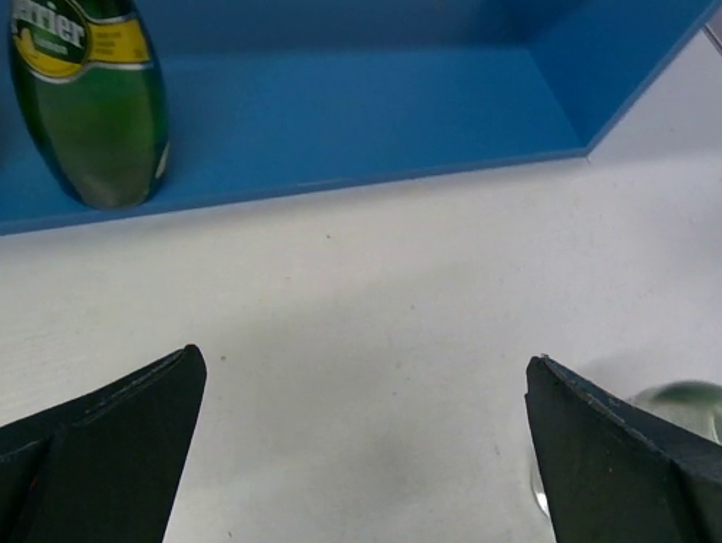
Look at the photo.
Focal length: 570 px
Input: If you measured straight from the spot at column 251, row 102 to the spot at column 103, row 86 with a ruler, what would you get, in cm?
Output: Looks like 15 cm.
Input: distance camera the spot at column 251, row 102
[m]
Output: Maybe 0.40 m.
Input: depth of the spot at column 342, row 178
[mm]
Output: 387 mm from the camera.
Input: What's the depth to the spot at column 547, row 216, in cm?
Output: The depth is 43 cm.
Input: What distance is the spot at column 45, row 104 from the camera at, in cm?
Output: Somewhere near 26 cm.
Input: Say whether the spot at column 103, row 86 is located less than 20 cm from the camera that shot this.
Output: No.
